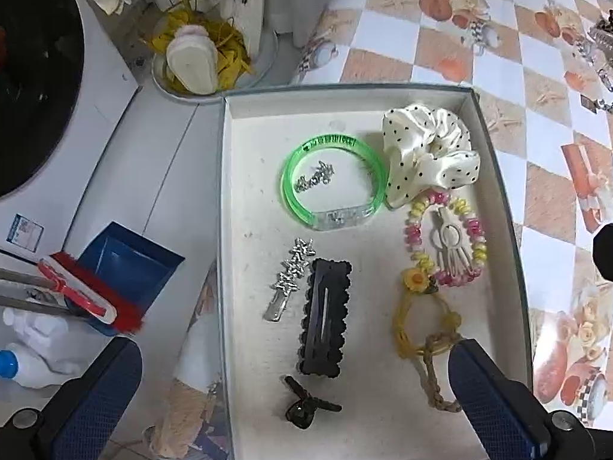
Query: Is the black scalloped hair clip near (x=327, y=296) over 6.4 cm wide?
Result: no
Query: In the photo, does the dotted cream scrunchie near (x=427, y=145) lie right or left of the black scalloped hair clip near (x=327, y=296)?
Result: right
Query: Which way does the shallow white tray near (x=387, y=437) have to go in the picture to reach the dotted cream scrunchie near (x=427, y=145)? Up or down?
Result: up
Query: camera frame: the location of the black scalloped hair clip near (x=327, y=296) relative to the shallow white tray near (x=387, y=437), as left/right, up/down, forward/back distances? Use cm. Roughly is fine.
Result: left 4 cm; up 10 cm; forward 2 cm
